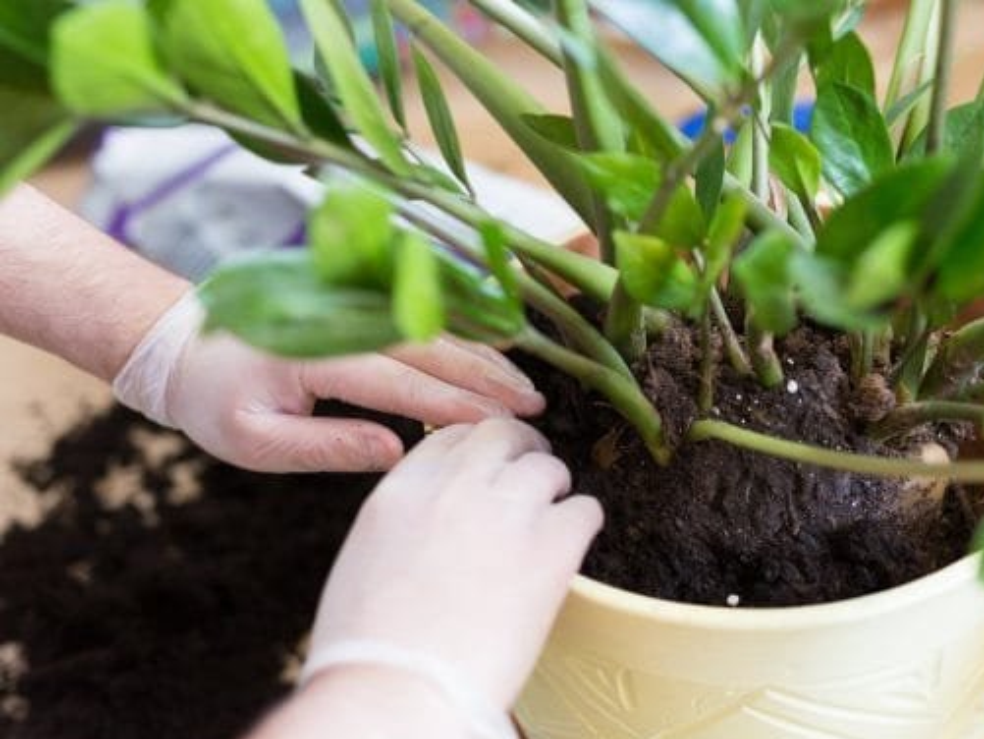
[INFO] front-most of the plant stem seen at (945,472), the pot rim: plant stem
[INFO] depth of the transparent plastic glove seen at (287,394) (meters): 0.94
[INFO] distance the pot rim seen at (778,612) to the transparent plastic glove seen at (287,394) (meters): 0.33
